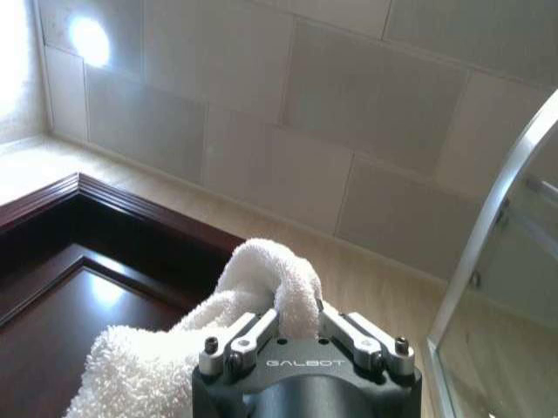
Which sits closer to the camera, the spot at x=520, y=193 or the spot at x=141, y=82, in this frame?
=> the spot at x=520, y=193
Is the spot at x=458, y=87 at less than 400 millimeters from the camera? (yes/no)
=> no
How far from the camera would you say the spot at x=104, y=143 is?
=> about 1277 millimeters
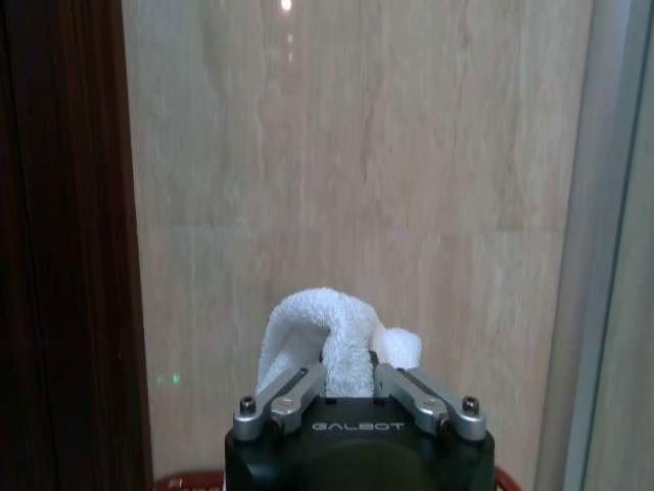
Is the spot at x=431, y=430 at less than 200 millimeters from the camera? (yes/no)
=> yes
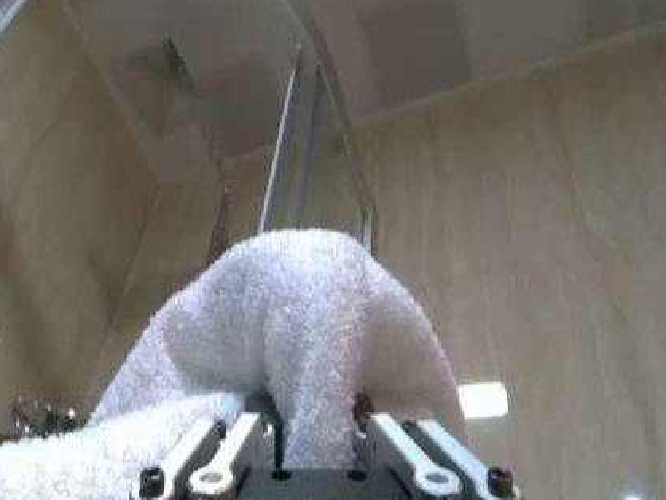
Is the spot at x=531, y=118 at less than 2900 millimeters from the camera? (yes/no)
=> yes
